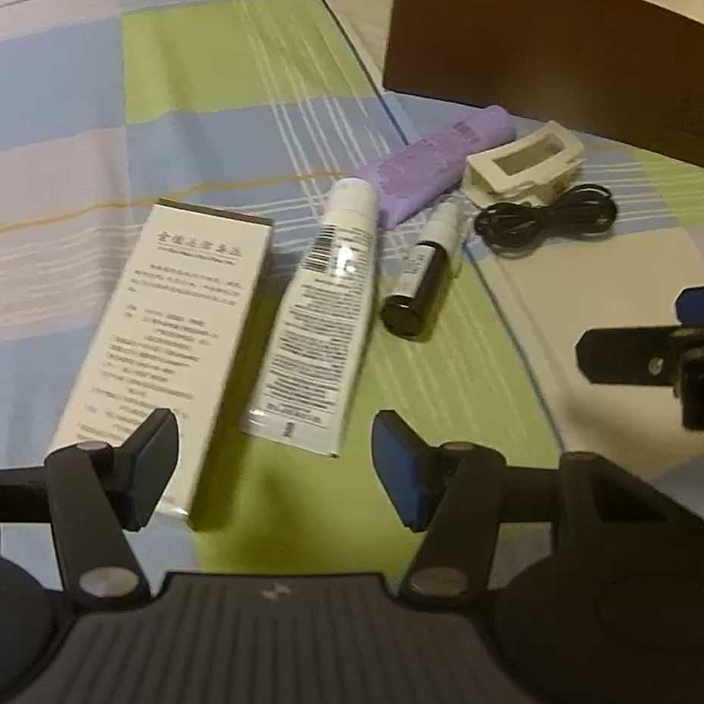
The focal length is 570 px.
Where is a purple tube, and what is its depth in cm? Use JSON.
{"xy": [433, 159], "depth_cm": 31.4}
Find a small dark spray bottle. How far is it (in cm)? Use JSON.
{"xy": [423, 276], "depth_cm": 26.6}
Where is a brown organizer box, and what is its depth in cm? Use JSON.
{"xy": [593, 83], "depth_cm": 32.0}
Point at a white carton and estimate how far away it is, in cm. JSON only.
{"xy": [170, 333], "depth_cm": 23.0}
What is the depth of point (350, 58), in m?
0.397
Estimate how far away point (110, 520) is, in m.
0.076
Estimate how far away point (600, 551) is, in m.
0.060
